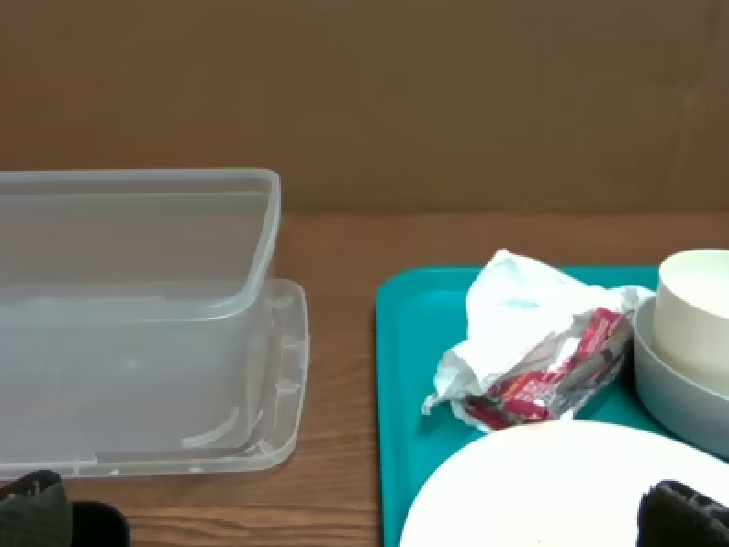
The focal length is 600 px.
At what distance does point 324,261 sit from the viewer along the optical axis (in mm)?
512

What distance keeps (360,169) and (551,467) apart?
385mm

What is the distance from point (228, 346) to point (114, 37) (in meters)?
0.41

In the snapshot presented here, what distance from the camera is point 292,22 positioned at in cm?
53.7

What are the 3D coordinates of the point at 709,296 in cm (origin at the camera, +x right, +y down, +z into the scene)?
(19.5, 1.3, 33.5)

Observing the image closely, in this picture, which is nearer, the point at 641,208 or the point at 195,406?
the point at 195,406

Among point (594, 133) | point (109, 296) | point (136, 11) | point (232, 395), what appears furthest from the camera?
point (594, 133)

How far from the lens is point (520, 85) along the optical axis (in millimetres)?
563

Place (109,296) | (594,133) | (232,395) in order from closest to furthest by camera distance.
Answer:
(232,395)
(109,296)
(594,133)

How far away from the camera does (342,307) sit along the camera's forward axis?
44.7 centimetres

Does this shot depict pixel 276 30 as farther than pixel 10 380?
Yes

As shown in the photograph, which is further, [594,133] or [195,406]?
[594,133]

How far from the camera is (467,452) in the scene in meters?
0.28

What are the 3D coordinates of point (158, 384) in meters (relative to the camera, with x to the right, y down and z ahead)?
(-0.100, 0.054, 0.287)

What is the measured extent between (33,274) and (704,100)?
0.61 metres

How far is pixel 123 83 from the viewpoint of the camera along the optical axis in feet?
1.87

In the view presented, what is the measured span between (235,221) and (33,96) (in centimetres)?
30.2

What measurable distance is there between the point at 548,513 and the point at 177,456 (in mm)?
187

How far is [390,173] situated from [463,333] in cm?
24.6

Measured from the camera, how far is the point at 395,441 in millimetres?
319

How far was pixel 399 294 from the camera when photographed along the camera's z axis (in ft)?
1.46

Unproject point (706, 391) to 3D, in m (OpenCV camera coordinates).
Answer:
(0.173, 0.060, 0.299)

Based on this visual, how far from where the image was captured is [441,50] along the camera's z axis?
547 mm
